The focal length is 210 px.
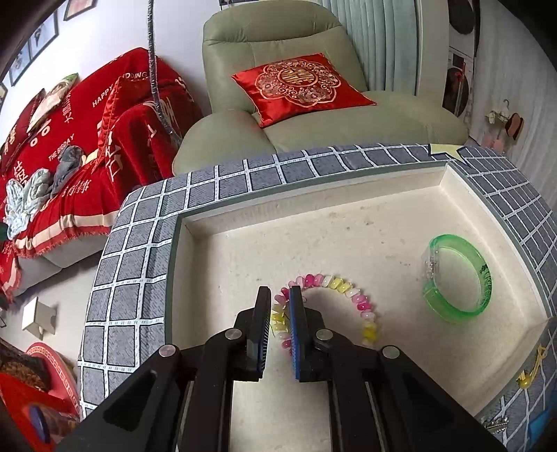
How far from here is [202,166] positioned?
0.411m

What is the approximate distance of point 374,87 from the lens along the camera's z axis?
2.821ft

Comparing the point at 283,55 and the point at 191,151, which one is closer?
the point at 191,151

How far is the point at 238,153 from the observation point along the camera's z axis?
1.422 ft

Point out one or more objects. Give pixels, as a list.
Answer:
- pink-and-yellow beaded bracelet [336,285]

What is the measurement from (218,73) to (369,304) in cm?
103.1

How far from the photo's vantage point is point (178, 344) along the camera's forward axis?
11.0 centimetres

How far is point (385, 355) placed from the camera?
2.48 inches

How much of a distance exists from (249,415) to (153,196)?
0.271 m

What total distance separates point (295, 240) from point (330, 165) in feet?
0.412

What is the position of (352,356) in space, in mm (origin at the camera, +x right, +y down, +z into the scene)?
(26, 43, 66)

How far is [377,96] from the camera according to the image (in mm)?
669

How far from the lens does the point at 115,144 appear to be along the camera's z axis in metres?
0.472

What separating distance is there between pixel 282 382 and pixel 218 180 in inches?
9.02

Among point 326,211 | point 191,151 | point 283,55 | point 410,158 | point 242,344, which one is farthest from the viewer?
point 283,55

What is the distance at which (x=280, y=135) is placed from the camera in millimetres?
542

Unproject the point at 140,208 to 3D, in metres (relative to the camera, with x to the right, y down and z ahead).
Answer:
(-0.182, -0.039, 0.235)

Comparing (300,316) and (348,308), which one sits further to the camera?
(348,308)
